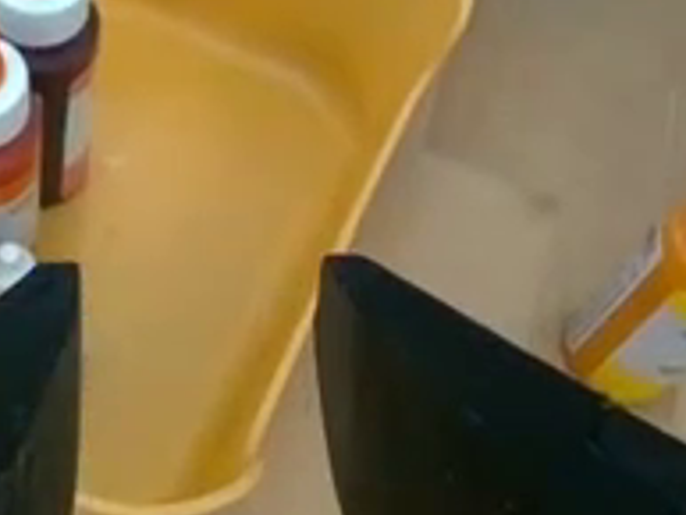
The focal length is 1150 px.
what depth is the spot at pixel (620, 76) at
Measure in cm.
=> 45 centimeters.
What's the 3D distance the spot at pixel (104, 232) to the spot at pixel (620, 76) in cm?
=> 21 centimeters.
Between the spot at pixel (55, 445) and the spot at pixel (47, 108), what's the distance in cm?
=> 24 centimeters.
